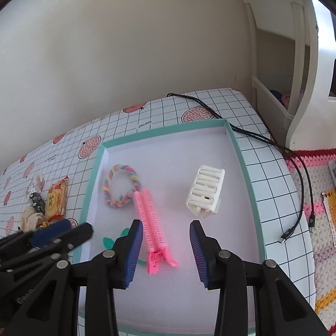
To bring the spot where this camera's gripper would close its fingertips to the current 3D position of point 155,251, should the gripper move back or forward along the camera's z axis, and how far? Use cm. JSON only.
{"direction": "forward", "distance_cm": 2.8}

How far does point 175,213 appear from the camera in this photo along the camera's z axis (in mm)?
198

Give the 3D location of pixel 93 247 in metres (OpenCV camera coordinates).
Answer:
(-0.109, 0.115, 0.193)

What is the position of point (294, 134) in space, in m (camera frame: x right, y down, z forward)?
(0.189, -0.056, 0.179)

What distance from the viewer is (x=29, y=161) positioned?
1.478 feet

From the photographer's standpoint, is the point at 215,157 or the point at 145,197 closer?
the point at 145,197

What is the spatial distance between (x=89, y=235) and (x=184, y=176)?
0.490 feet

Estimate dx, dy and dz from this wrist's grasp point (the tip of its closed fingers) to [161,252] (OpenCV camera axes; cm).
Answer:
(-0.5, 4.1, 2.5)

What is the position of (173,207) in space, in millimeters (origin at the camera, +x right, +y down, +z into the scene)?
(7, 52, 203)

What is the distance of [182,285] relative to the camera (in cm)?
14.2

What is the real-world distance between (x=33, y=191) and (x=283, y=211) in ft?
1.65

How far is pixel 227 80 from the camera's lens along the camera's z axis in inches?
15.88

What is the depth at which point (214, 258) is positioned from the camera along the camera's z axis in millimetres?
75

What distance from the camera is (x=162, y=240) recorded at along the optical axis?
160 millimetres

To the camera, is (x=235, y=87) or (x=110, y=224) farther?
(x=235, y=87)

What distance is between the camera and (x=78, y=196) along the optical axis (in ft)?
0.86

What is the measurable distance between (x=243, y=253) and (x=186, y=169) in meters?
0.14

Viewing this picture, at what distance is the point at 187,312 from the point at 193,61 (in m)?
0.52

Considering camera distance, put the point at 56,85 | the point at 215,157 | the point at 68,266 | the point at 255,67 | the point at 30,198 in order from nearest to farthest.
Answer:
1. the point at 68,266
2. the point at 215,157
3. the point at 30,198
4. the point at 255,67
5. the point at 56,85

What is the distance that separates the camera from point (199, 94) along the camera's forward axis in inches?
14.13

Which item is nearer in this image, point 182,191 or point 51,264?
point 51,264

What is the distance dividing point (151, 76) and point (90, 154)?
27.6 centimetres

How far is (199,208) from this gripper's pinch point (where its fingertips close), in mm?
42

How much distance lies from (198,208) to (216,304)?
0.372 ft

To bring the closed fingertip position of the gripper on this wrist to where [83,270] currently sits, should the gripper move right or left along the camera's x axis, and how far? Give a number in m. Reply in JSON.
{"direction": "left", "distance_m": 0.043}

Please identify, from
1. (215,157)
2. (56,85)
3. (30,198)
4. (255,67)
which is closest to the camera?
(215,157)

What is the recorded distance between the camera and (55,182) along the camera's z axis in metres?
0.31
